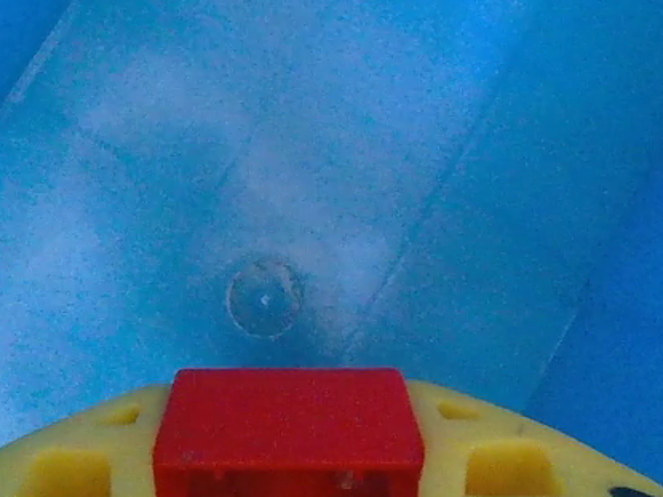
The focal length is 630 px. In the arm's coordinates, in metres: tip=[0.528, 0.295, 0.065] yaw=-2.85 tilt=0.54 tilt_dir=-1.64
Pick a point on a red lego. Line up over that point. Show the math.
Red lego: at (291, 454)
Spot straight below the gripper: (285, 419)
Offset right in the image ~ -0.006 m
Offset up in the image ~ 0.006 m (measured in the arm's xy plane; from this camera angle, the point appears below the landing spot)
Image right, in the arm's axes = (cos(yaw), sin(yaw)) = (cos(-2.85), sin(-2.85)) = (-0.958, -0.287)
Image up, in the arm's axes = (-sin(yaw), cos(yaw)) = (0.287, -0.958)
Move = offset right * image right + offset up * image up = -0.006 * (-0.958, -0.287) + 0.006 * (0.287, -0.958) = (0.007, -0.004) m
Goal = tip + move = (0.528, 0.295) + (0.007, -0.004) = (0.535, 0.291) m
Length of the move = sqrt(0.007**2 + (-0.004)**2) = 0.008 m
Lined up to begin with (within 0.02 m)? 0.008 < 0.02, so yes
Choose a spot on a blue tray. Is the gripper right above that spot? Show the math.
Blue tray: at (293, 152)
Spot straight below the gripper: (285, 419)
Offset right in the image ~ 0.010 m
Offset up in the image ~ 0.043 m
Image right, in the arm's axes = (cos(yaw), sin(yaw)) = (cos(-2.85), sin(-2.85)) = (-0.958, -0.287)
Image up, in the arm's axes = (-sin(yaw), cos(yaw)) = (0.287, -0.958)
Move = offset right * image right + offset up * image up = 0.010 * (-0.958, -0.287) + 0.043 * (0.287, -0.958) = (0.003, -0.044) m
Goal = tip + move = (0.528, 0.295) + (0.003, -0.044) = (0.531, 0.251) m
Length of the move = sqrt(0.003**2 + (-0.044)**2) = 0.044 m
Lined up (within 0.02 m)? 0.044 >= 0.02, so no
